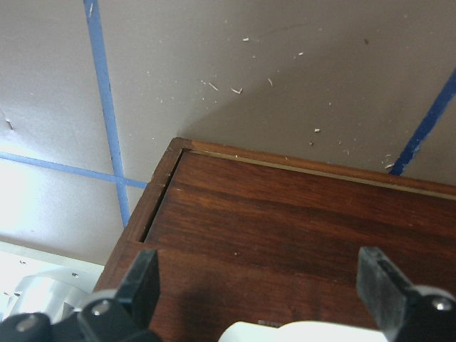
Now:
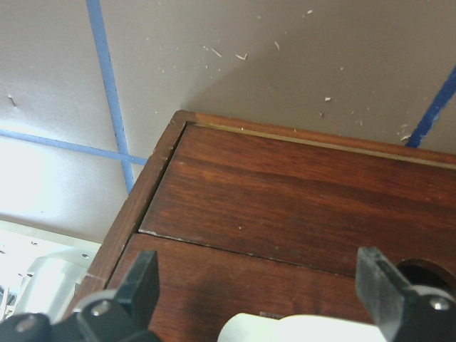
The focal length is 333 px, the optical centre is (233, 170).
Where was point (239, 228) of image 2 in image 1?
[235, 254]
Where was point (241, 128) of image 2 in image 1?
[235, 156]
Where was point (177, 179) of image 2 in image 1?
[175, 205]
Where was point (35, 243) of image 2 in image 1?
[23, 262]
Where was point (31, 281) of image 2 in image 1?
[19, 300]
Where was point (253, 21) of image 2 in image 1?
[248, 59]
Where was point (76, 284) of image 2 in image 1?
[65, 303]
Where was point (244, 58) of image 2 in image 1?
[239, 92]
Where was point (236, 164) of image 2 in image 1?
[231, 191]
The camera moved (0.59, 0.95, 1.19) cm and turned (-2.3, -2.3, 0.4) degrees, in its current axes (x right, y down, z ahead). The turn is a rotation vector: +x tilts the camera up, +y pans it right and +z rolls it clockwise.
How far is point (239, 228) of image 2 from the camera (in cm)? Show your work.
In image 1: (235, 254)
Lens distortion: small
With the camera's turn undone = (235, 254) rotated by (2.3, 2.3, -0.4) degrees = (249, 240)
Parallax in y = 240 - 228 = 12 px
Pixels from centre = 240 - 170 = 70 px
Depth = (focal length * move down - pixels from centre * move ahead) / parallax = (333 * 0.95 - 70 * 1.19) / 12 = (316.35 - 83.3) / 12 = 233.05 / 12 = 19.4 cm
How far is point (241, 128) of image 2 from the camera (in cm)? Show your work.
In image 1: (235, 156)
Lens distortion: small
With the camera's turn undone = (235, 156) rotated by (2.3, 2.3, -0.4) degrees = (248, 142)
Parallax in y = 142 - 128 = 14 px
Pixels from centre = 142 - 170 = -28 px
Depth = (focal length * move down - pixels from centre * move ahead) / parallax = (333 * 0.95 - (-28) * 1.19) / 14 = (316.35 - (-33.32)) / 14 = 349.67 / 14 = 25.0 cm
